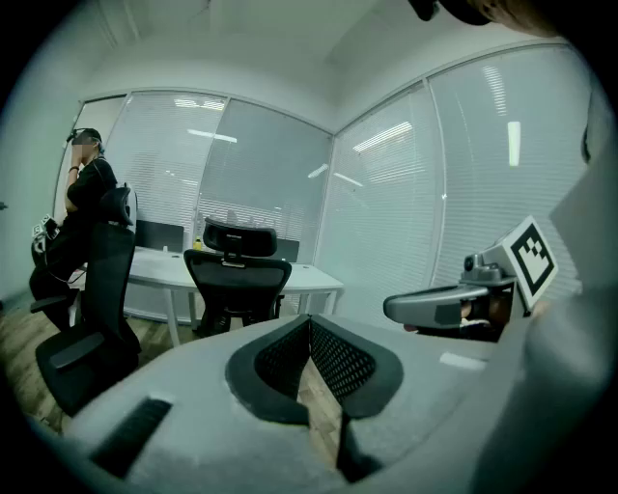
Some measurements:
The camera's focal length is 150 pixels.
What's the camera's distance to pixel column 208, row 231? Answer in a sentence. Pixel column 208, row 231 has a depth from the camera of 574 mm.
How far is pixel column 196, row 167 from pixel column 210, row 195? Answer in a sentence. Measured in 3D, the distance from pixel column 196, row 167 to pixel column 210, row 195 is 303 mm.
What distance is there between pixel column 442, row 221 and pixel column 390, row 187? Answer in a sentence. Pixel column 390, row 187 lies at a distance from pixel column 442, row 221 of about 424 mm.
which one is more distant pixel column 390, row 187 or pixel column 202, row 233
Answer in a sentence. Ranking pixel column 390, row 187 and pixel column 202, row 233 by depth, the farther comes out as pixel column 202, row 233.
